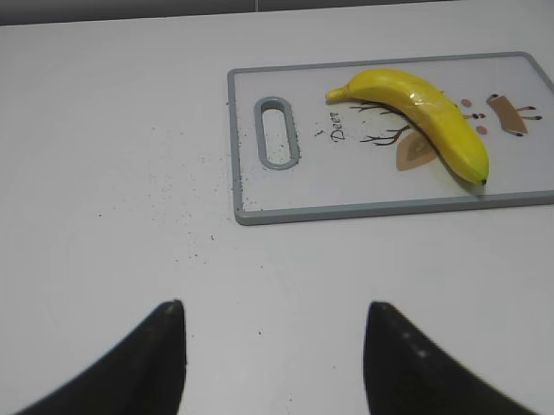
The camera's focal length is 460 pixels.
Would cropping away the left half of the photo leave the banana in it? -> Yes.
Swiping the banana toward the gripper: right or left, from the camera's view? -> Left.
